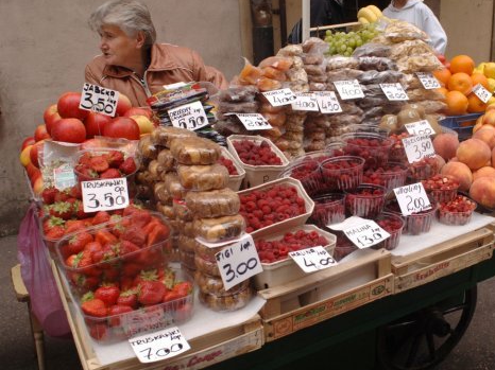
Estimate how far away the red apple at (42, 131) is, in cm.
244.7
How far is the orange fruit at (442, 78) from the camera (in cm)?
314.5
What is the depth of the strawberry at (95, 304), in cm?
133.0
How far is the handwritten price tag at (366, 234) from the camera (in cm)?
173.2
